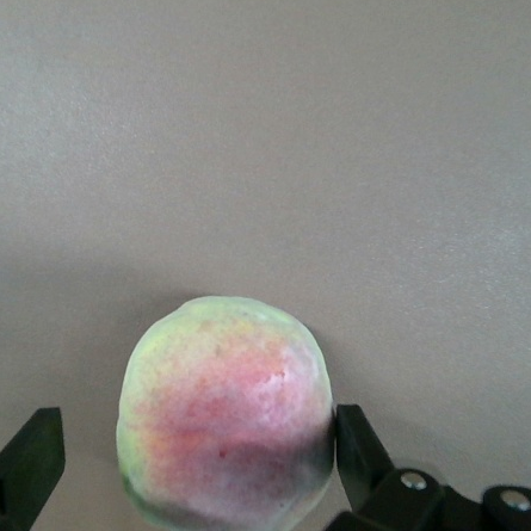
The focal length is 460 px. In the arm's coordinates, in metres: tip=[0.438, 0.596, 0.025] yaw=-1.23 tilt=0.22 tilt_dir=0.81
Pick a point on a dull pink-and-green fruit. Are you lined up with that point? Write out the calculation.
Dull pink-and-green fruit: at (224, 432)
Going straight down, the gripper lands at: (199, 414)
Offset right in the image ≈ 0.013 m
Offset up in the image ≈ 0.004 m
Image right, in the arm's axes = (cos(yaw), sin(yaw)) = (cos(-1.23), sin(-1.23)) = (0.334, -0.942)
Image up, in the arm's axes = (-sin(yaw), cos(yaw)) = (0.942, 0.334)
Move = offset right * image right + offset up * image up = 0.013 * (0.334, -0.942) + 0.004 * (0.942, 0.334) = (0.008, -0.011) m
Target = tip + move = (0.438, 0.596) + (0.008, -0.011) = (0.446, 0.585) m
Distance to move = sqrt(0.008^2 + (-0.011)^2) = 0.014 m
Lined up (within 0.02 m)? 0.014 < 0.02, so yes
